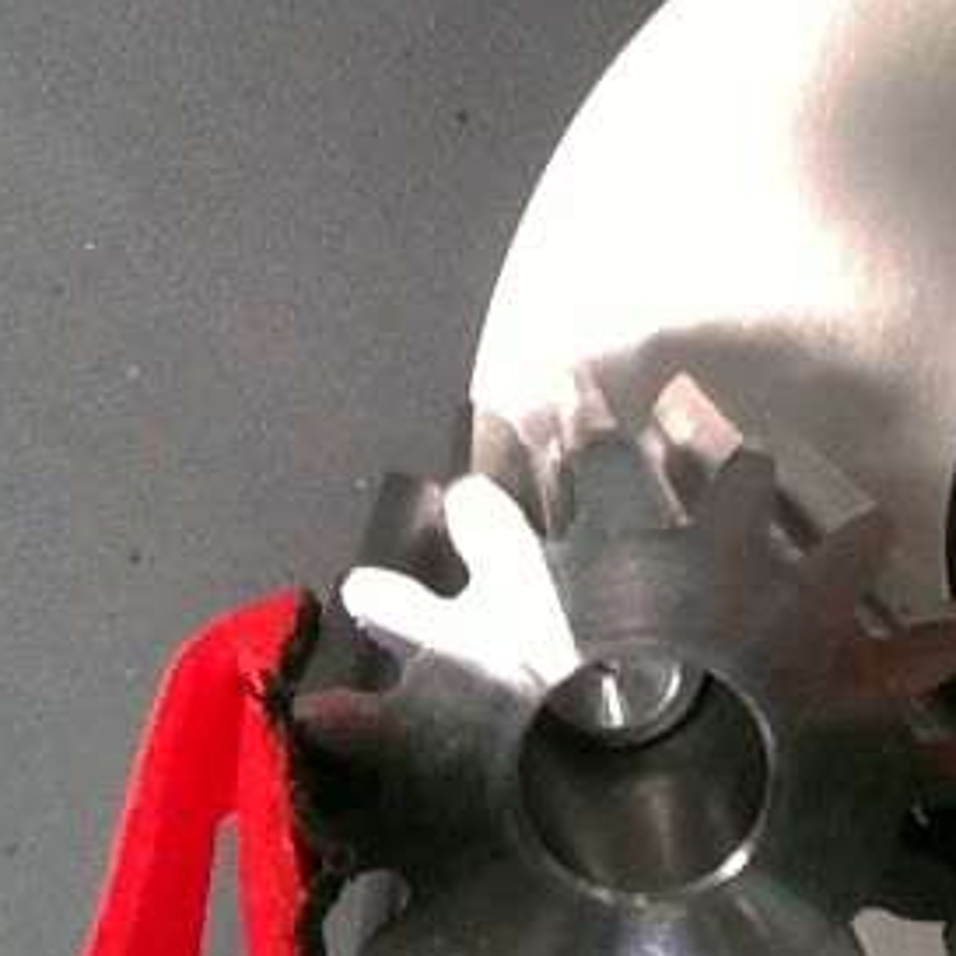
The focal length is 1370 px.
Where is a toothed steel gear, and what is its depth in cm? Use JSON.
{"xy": [653, 751], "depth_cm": 8.7}
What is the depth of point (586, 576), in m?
0.080
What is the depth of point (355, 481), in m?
0.130
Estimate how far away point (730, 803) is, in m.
0.082
